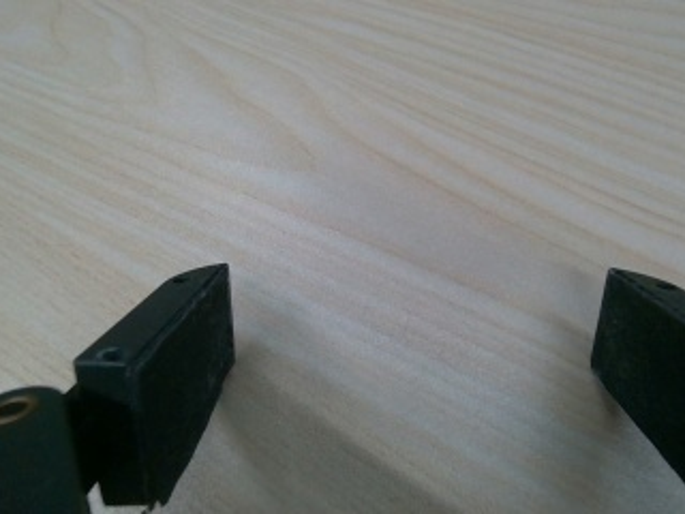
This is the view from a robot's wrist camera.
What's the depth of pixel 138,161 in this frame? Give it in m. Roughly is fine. ~0.13 meters
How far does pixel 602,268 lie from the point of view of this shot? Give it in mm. ~112 millimeters
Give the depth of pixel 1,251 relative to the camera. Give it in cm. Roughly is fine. ~12 centimeters
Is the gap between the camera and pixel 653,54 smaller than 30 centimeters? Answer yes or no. yes
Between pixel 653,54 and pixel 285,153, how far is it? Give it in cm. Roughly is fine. ~13 centimeters
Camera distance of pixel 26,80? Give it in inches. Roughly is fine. ~6 inches
